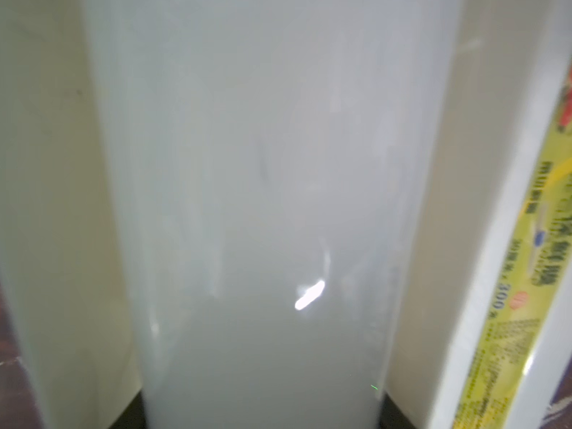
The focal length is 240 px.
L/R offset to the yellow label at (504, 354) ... Right 11 cm.
